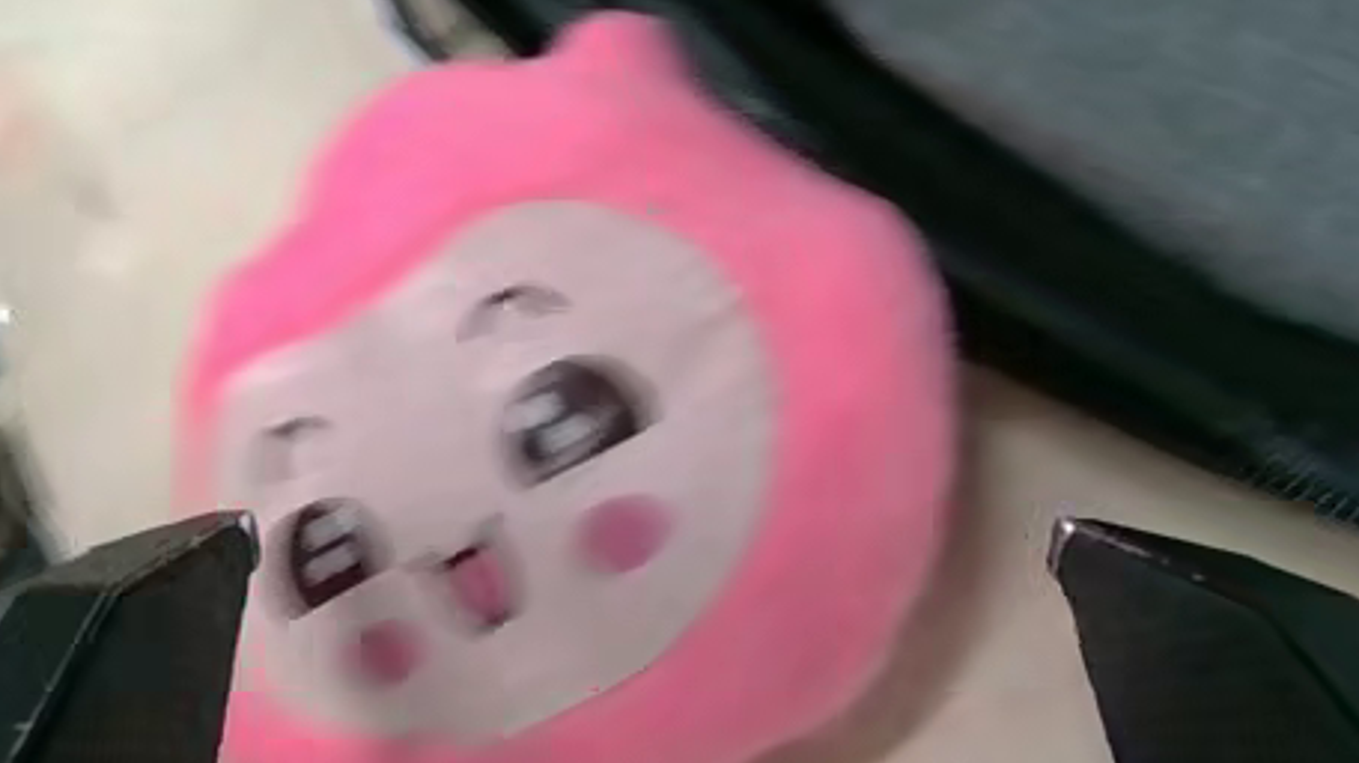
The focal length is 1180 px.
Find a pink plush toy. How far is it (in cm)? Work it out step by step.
Pixel: (573, 406)
Edges: (186, 500), (948, 378)
Size in the image = sqrt((948 - 186)^2 + (500 - 378)^2) = 772 px
Actual size: about 9.0 cm
Depth = focal length * actual size / size in the image = 1180 * 9.0 / 772 = 13.8 cm
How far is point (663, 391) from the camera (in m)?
0.124
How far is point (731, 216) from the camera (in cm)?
12.7
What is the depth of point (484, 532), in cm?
12.7
